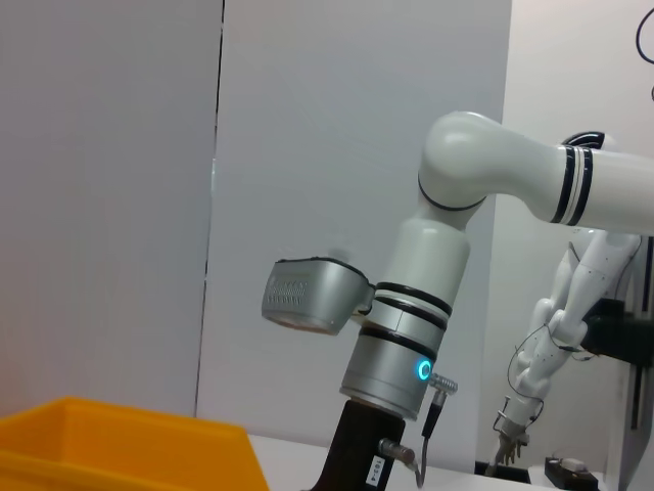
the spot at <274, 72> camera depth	867 millimeters
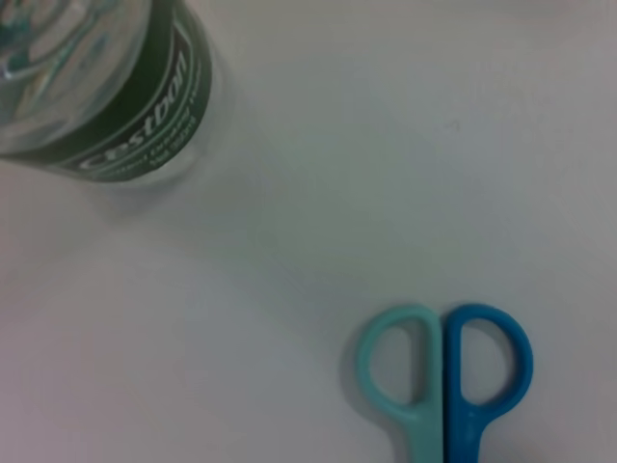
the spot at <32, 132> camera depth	100 millimeters
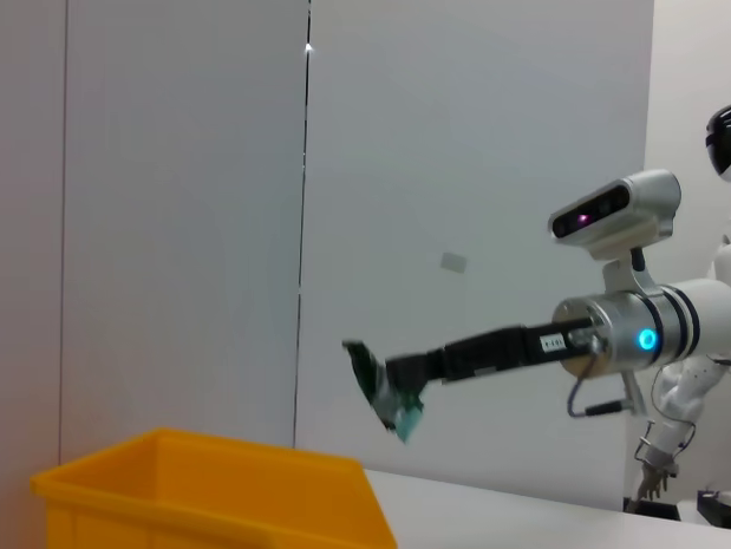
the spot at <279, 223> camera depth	844 millimeters
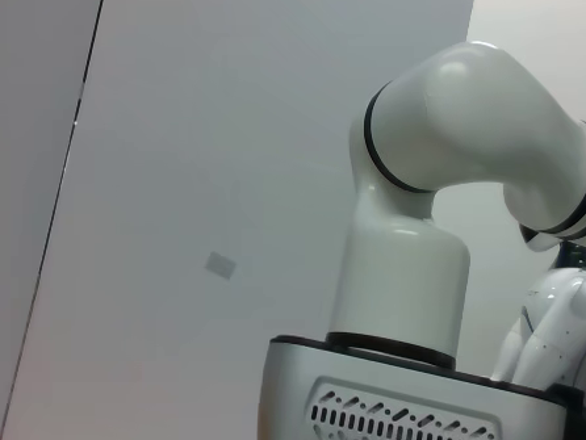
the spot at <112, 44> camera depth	864 millimeters
